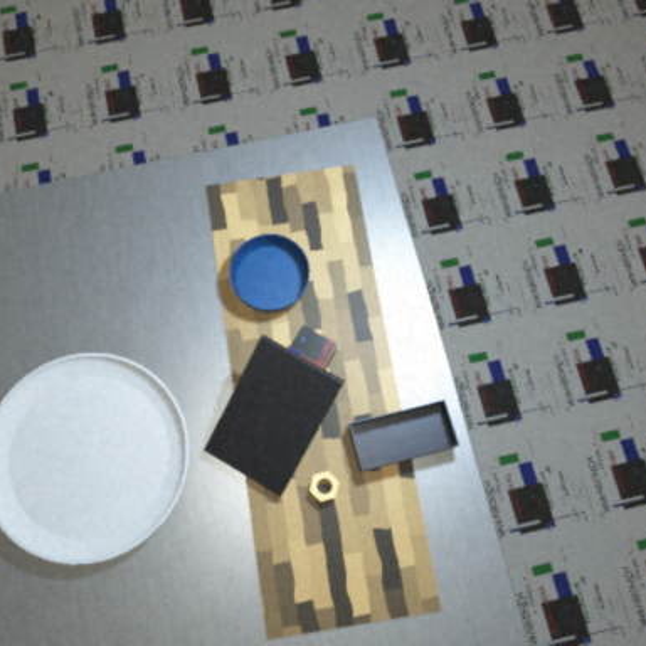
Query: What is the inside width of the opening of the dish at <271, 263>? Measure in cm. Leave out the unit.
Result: 10.4
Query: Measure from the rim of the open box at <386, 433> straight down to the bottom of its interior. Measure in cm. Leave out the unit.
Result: 2.7
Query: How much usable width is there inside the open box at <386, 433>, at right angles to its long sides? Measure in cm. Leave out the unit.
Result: 5.7
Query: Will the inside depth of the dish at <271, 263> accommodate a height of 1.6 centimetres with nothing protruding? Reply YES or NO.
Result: YES
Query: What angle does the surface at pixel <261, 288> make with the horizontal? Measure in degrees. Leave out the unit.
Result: 0
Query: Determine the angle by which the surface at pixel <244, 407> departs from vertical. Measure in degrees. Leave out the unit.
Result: 61
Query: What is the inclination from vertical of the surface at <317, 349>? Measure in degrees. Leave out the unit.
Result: 90
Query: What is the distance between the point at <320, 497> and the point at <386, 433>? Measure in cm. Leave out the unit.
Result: 11.8
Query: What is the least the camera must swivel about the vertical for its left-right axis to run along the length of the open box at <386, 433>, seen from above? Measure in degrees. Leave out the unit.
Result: 15
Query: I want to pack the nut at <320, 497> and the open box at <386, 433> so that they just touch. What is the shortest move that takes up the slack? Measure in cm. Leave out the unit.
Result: 3.1
